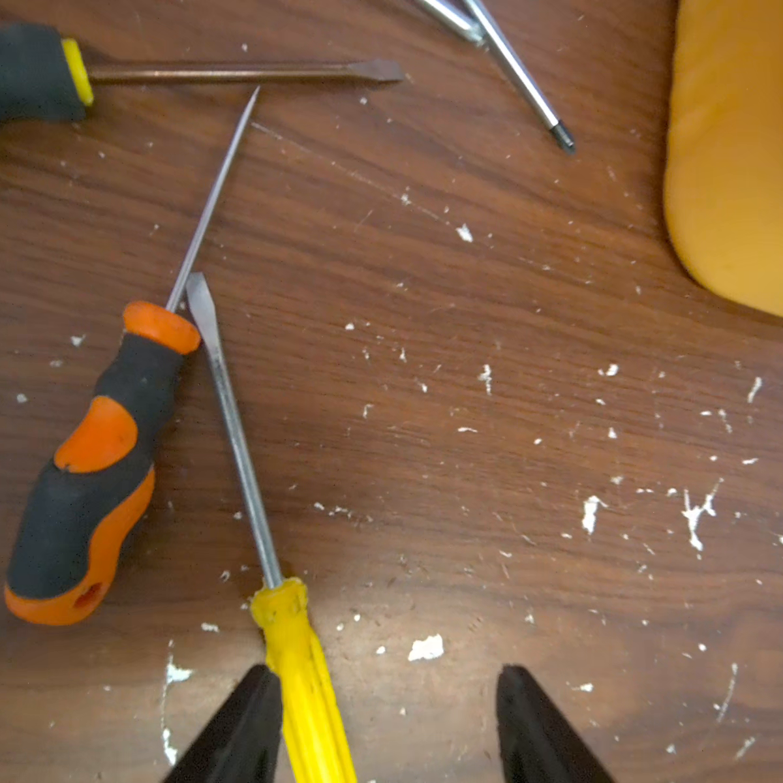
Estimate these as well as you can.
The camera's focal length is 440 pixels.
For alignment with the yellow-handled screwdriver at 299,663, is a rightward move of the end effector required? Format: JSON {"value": false}
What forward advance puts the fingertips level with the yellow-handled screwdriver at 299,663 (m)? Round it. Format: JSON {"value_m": 0.02}
